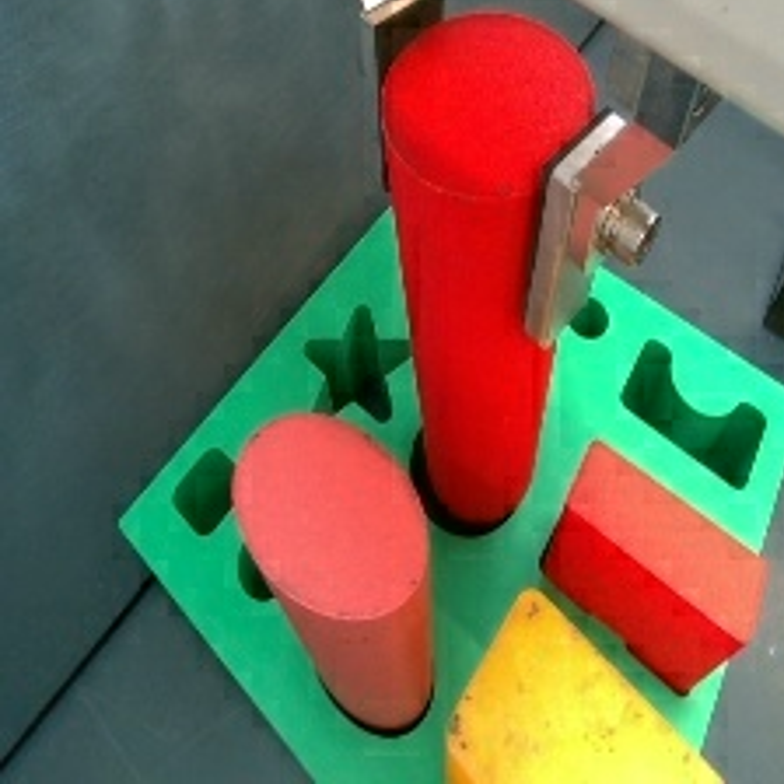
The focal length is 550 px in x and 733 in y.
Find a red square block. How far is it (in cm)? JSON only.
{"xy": [687, 596], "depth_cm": 17.3}
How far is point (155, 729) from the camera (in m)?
0.25
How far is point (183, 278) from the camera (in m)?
0.29
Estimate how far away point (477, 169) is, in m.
0.12
